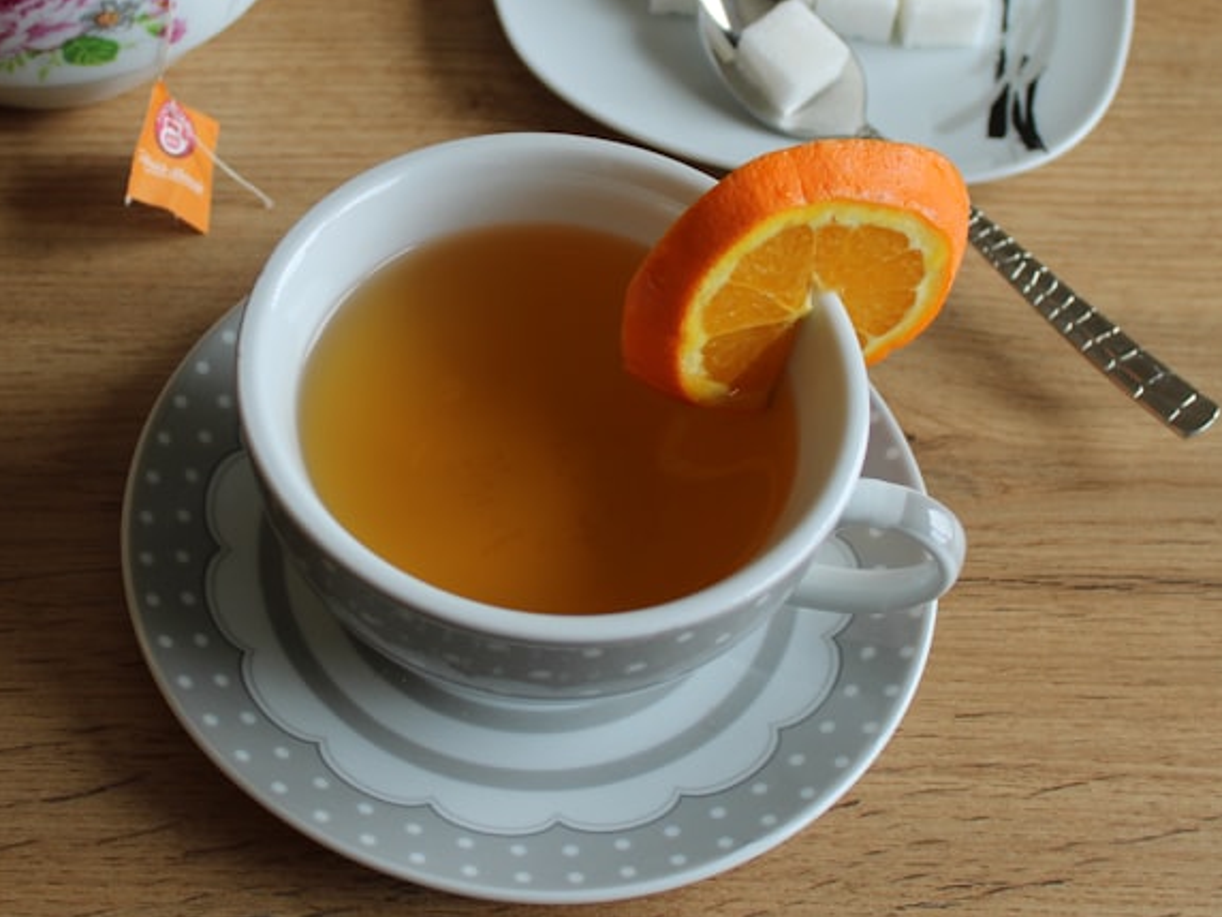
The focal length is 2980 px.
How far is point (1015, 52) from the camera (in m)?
0.707
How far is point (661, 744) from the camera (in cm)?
57.5
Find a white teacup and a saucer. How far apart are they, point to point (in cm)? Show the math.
White teacup: at (513, 633), depth: about 52.6 cm
Saucer: at (490, 749), depth: about 57.2 cm
Difference across the image: about 2.8 cm
Depth difference = 57.2 - 52.6 = 4.6 cm
Distance = sqrt(difference across the image^2 + depth difference^2) = sqrt(2.8^2 + 4.6^2) = 5.4 cm
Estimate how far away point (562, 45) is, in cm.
69.6
